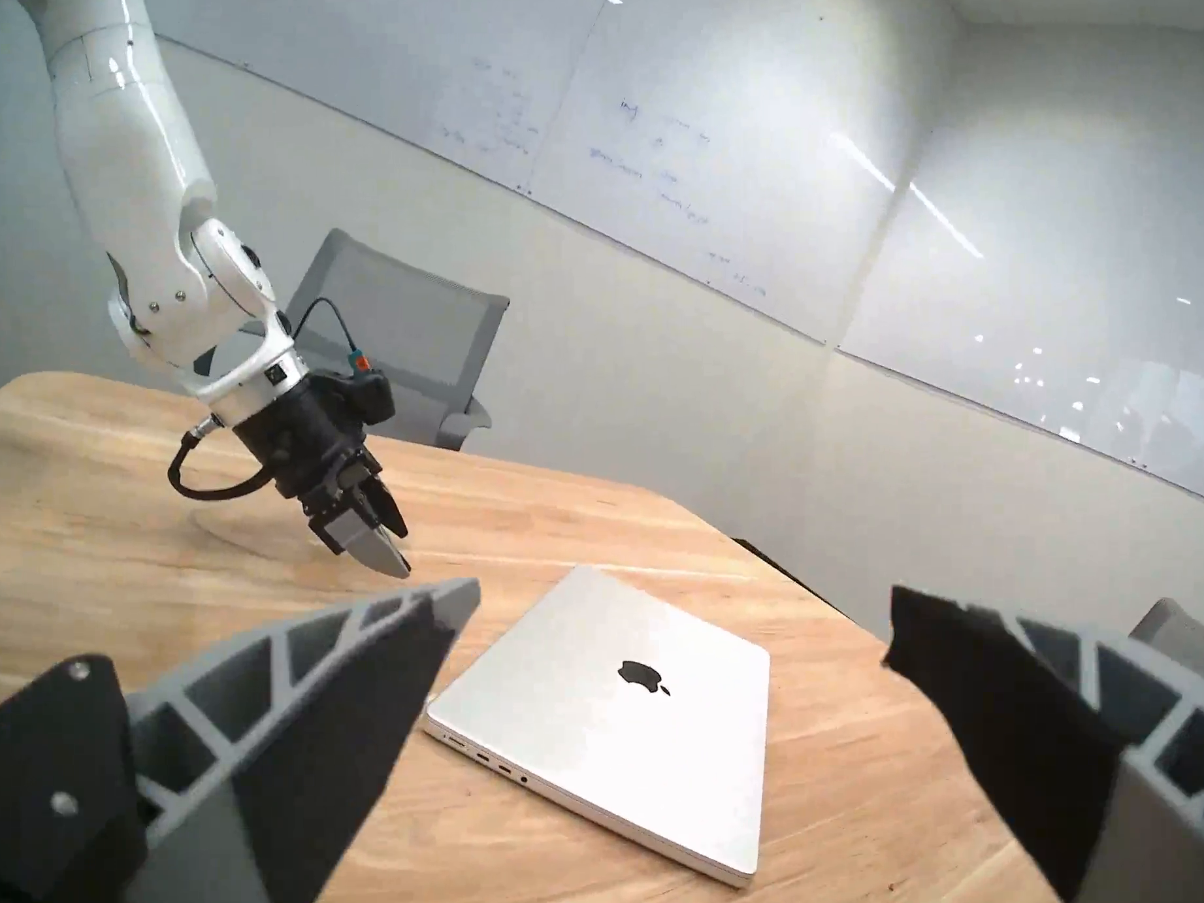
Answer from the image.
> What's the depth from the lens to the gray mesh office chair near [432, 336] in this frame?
150.0 centimetres
